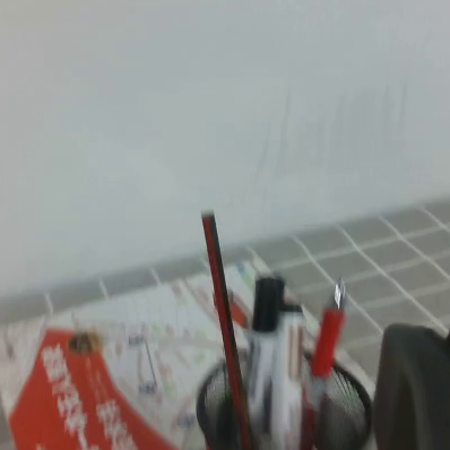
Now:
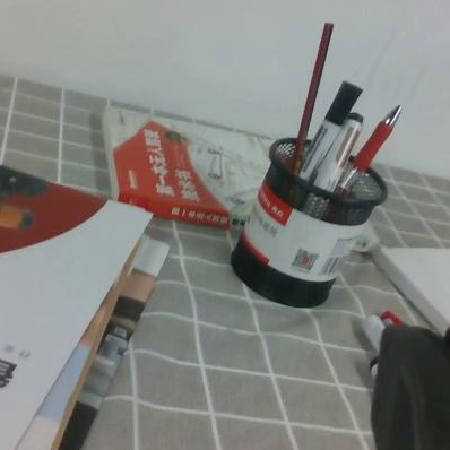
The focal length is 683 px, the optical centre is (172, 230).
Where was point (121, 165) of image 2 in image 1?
[24, 444]
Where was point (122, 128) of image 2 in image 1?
[14, 366]
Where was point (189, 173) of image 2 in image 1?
[114, 403]
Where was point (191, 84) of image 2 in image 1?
[80, 242]
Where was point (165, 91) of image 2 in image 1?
[54, 262]
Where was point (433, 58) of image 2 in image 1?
[344, 95]
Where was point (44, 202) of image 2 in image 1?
out of view
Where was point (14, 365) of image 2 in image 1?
out of view
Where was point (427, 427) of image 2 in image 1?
on the gripper
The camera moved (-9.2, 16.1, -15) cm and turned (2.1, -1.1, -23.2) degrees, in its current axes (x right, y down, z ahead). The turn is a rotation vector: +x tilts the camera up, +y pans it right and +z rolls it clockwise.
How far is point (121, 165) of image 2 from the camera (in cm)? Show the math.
In image 1: (24, 444)
Lens distortion: small
Without the rotation = (24, 444) rotated by (-2.1, 1.1, 23.2) degrees = (-42, 396)
Disparity in y = 396 - 165 = 231 px
Pixels from centre = 396 - 230 = 166 px
Depth = (focal length * move down - pixels from centre * move ahead) / disparity = (683 * 16.1 - 166 * (-15)) / 231 = (10996.3 - (-2490)) / 231 = 13486.3 / 231 = 58.4 cm
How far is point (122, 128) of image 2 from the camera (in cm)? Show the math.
In image 1: (14, 366)
Lens distortion: small
Without the rotation = (14, 366) rotated by (-2.1, 1.1, 23.2) degrees = (-19, 320)
Disparity in y = 320 - 128 = 192 px
Pixels from centre = 320 - 230 = 90 px
Depth = (focal length * move down - pixels from centre * move ahead) / disparity = (683 * 16.1 - 90 * (-15)) / 192 = (10996.3 - (-1350)) / 192 = 12346.3 / 192 = 64.3 cm
